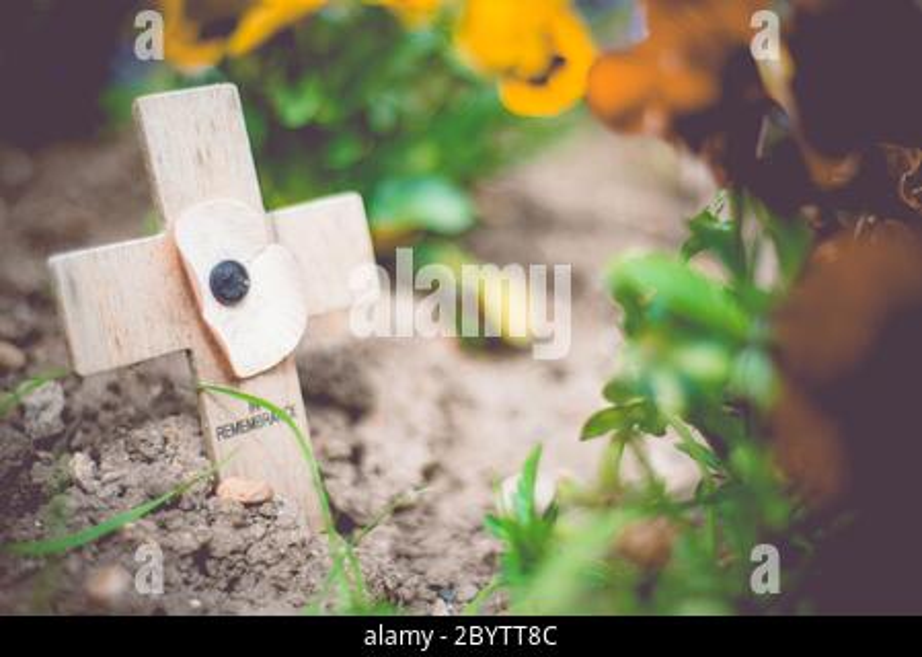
Input: Would the green plant at pixel (703, 419) go between two walls 2.1 centimetres apart? True or false?
Output: False
Input: Measure the blade of grass at pixel (335, 540) to the wooden stake at pixel (177, 294), straight line. Roughly is fine. Spell it out.
Output: Six centimetres
Input: check: width of the cross arm at pixel (122, 302) < 6 centimetres? True or false?
Output: True
Input: Q: distance between the small stone at pixel (647, 543) and the green leaf at pixel (674, 296)? Roughly is fine. Spell it out.
Output: Seven centimetres
